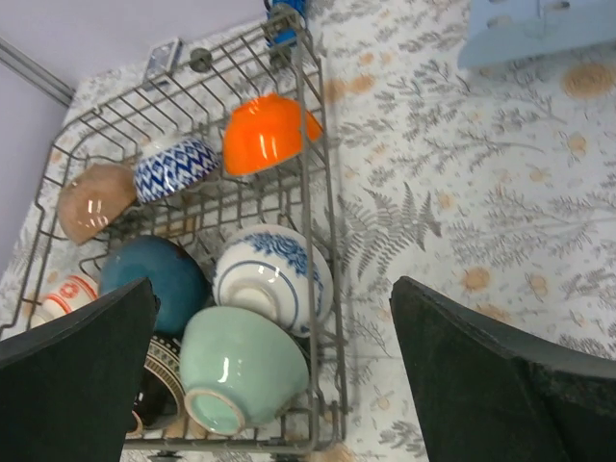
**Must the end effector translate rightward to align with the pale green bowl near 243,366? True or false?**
false

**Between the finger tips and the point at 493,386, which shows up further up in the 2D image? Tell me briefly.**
In the 2D image, the finger tips appear further up.

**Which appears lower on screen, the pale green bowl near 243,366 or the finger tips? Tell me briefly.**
In the camera image, the pale green bowl near 243,366 appears lower than the finger tips.

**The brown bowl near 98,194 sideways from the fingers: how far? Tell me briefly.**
0.219 m to the left or so.

